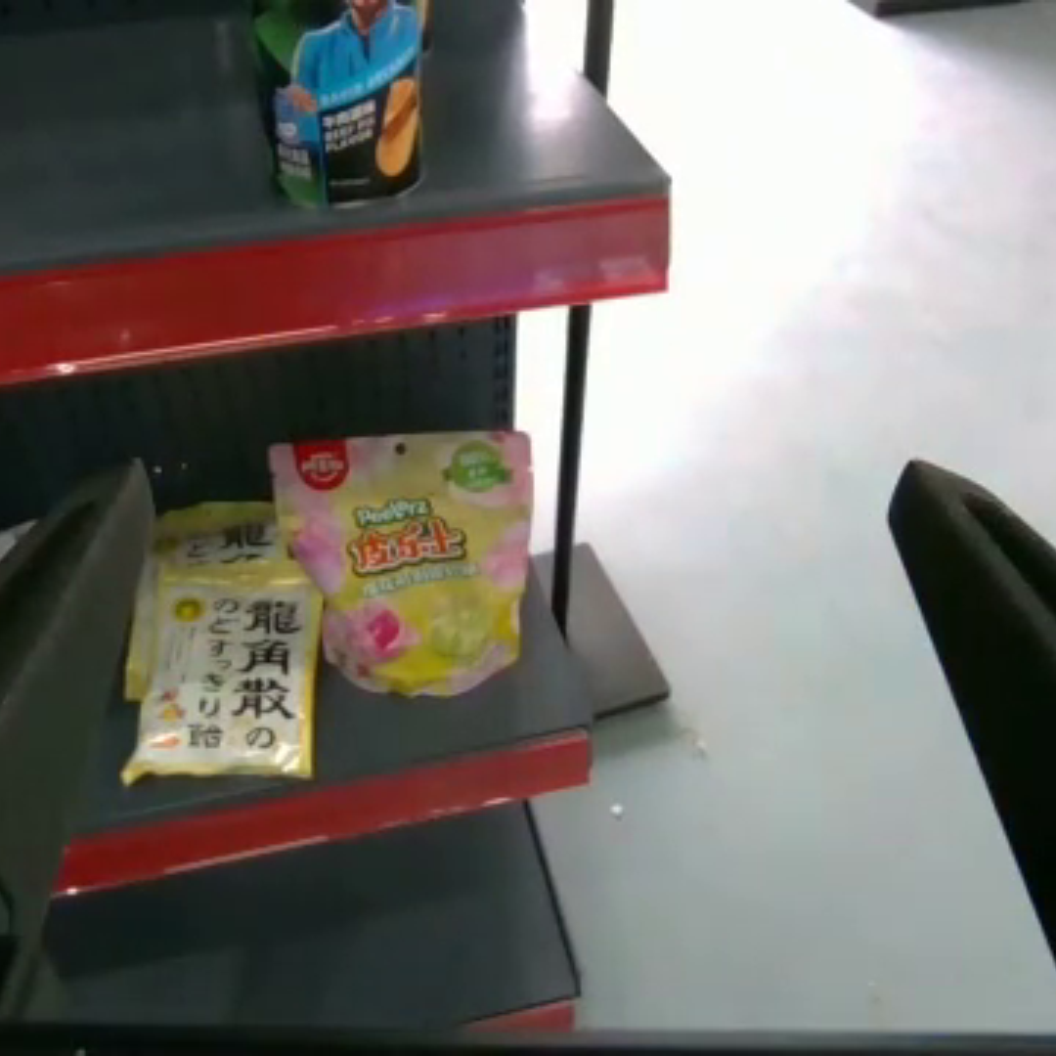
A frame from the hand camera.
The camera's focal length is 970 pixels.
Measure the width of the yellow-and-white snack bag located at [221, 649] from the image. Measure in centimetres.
About 11.8 cm.

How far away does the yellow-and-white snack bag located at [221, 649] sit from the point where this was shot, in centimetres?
About 73.5 cm.

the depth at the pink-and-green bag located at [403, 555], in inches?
About 26.3 in.

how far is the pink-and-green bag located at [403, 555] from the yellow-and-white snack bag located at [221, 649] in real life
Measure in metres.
About 0.173 m.

